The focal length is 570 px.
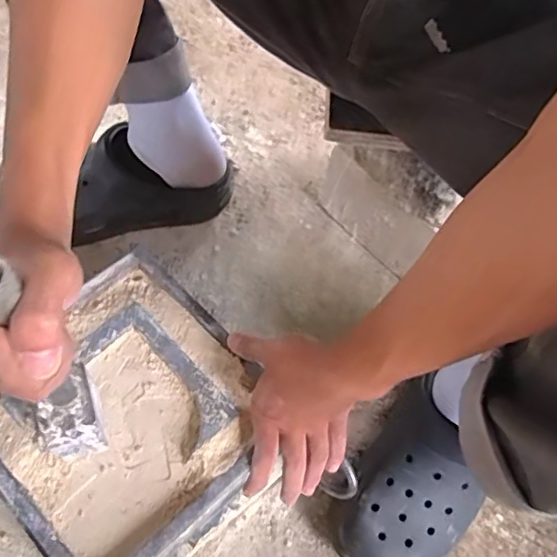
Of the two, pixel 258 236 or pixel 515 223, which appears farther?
pixel 258 236

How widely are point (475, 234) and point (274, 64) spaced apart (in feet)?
2.17

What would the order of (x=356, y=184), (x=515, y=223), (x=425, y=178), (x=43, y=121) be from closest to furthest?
(x=515, y=223), (x=43, y=121), (x=425, y=178), (x=356, y=184)

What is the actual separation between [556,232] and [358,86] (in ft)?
0.92

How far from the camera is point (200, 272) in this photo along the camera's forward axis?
2.237ft

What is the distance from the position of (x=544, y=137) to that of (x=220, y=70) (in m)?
0.69

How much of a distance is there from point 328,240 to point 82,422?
1.323 feet

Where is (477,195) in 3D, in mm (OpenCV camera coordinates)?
(88, -36, 273)

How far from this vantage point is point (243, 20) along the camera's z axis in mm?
483

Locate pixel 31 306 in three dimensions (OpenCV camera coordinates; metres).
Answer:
(-0.110, 0.012, 0.243)

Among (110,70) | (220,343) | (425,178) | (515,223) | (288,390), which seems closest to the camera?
(515,223)

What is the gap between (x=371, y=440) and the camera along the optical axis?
61.3cm

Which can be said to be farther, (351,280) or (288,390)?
(351,280)

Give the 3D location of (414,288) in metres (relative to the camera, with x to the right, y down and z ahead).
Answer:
(0.069, 0.006, 0.305)

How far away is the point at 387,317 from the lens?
0.32 meters

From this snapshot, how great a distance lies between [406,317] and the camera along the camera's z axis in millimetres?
306

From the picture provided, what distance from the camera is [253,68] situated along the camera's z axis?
850 mm

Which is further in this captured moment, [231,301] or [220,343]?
[231,301]

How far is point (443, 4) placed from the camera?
391 mm

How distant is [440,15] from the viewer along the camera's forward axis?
39.4cm

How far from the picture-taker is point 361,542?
50.1 centimetres

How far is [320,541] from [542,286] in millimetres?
406

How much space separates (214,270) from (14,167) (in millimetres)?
376
